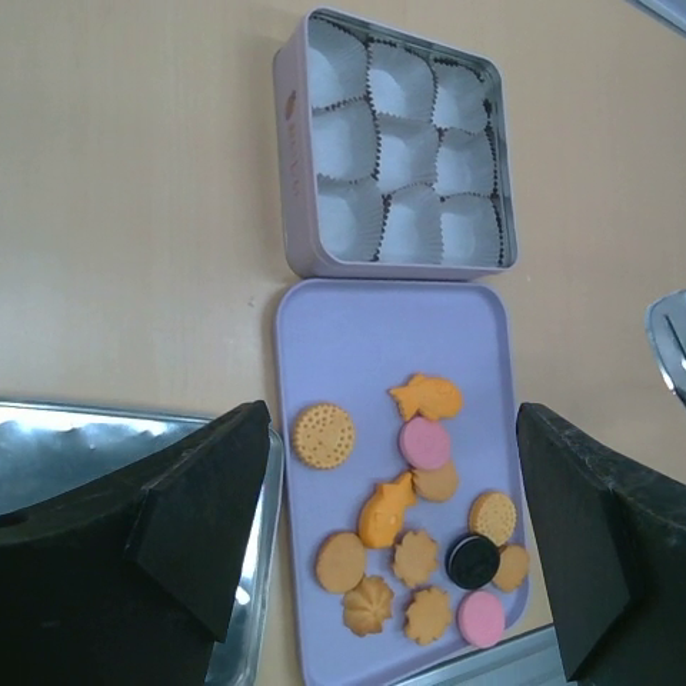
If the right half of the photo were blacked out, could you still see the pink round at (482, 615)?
No.

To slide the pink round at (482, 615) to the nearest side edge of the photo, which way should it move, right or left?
Right.

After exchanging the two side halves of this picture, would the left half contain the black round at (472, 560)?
Yes.

